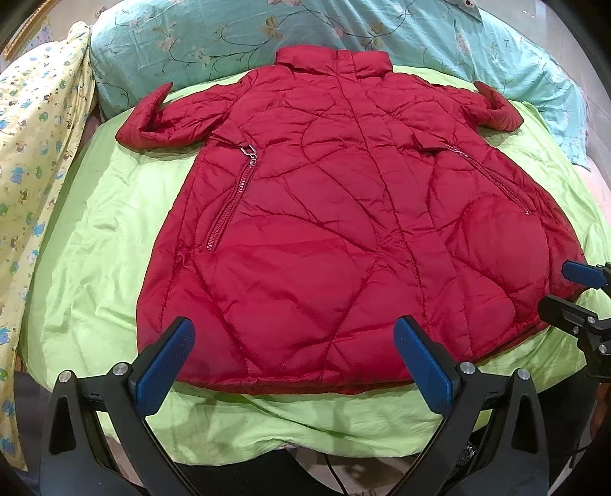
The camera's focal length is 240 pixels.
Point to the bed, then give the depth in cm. (95, 244), 27.1 centimeters
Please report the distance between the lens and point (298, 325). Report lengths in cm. approx. 16.0 centimeters
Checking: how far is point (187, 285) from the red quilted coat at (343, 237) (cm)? approx. 14.3 centimeters
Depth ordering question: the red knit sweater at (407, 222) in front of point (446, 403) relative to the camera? not visible
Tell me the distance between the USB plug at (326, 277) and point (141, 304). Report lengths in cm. USB plug not visible
